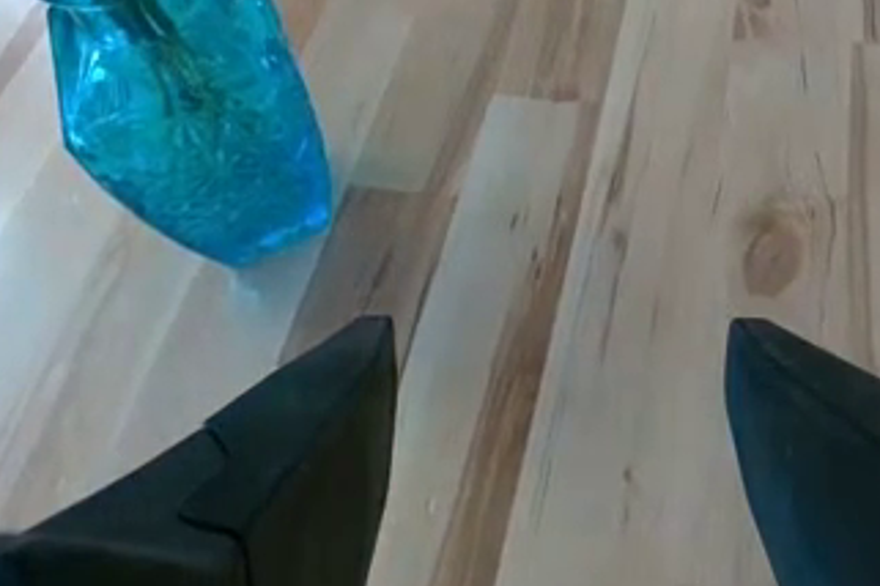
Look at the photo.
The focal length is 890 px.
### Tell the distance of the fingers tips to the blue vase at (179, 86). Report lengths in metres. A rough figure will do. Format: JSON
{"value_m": 0.18}

